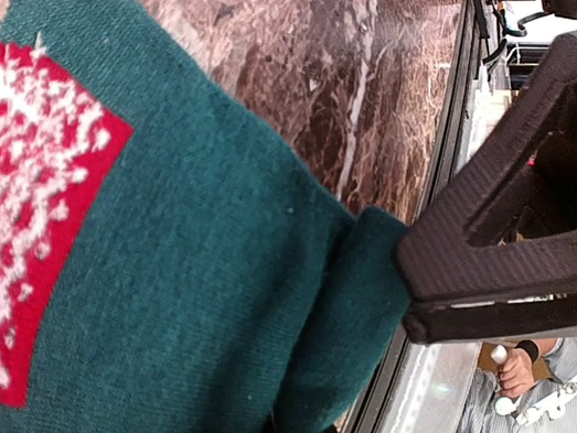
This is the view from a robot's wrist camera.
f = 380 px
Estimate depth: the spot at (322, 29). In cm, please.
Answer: 9.7 centimetres
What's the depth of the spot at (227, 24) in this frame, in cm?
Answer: 7.0 centimetres
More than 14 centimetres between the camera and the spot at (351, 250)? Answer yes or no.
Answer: no
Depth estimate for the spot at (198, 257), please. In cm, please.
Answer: 6.2 centimetres
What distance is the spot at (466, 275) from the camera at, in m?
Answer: 0.071 metres
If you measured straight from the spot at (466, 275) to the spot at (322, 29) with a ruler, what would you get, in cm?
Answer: 7.5 centimetres
